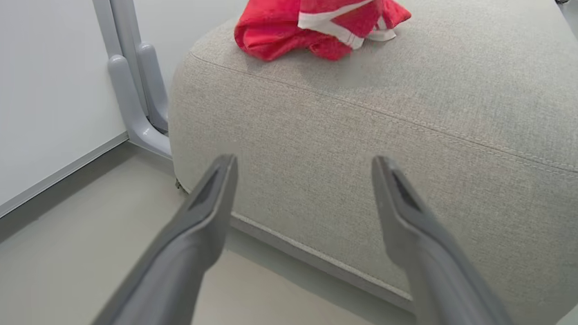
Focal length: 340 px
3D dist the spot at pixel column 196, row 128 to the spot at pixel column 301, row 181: 16.0 cm
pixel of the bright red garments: column 329, row 0
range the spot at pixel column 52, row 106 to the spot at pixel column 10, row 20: 14.3 cm
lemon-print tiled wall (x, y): not in the image
